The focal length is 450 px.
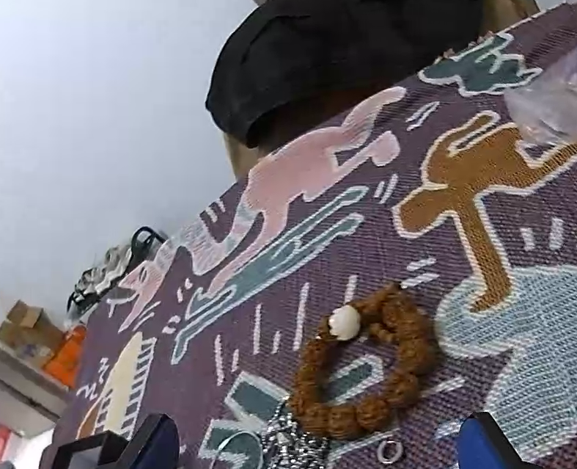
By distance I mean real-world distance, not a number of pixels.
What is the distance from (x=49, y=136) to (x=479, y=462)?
2.090 m

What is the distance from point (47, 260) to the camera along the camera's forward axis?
217.8 cm

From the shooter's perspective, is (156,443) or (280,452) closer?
(156,443)

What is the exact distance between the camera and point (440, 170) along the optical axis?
33.0 centimetres

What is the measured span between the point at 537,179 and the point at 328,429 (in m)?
0.198

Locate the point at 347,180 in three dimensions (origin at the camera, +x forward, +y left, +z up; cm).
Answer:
(42.1, -5.5, 5.1)

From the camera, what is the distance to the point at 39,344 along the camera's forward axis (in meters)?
2.388

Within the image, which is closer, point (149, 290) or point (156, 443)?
point (156, 443)

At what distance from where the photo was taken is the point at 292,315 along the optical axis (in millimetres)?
332

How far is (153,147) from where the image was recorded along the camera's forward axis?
183.7 centimetres

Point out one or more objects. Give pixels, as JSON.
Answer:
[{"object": "bracelet", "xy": [366, 366]}]

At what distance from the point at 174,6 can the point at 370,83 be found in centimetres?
122.7

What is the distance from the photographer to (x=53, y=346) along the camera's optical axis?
7.961ft

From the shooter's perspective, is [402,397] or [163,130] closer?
[402,397]

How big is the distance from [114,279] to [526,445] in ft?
6.649

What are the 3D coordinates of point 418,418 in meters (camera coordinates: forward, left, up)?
(0.201, -0.063, -0.089)

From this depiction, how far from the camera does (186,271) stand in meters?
0.546

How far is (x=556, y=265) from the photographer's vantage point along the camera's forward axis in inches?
8.04
